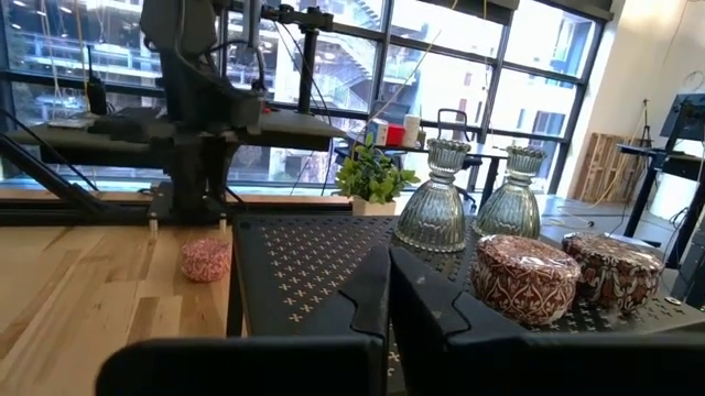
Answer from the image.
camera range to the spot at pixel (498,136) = 426cm
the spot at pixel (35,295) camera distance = 39cm
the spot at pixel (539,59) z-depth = 417cm
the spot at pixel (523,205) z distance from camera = 35cm
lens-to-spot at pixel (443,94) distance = 378cm
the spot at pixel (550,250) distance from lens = 24cm
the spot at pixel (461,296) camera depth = 7cm
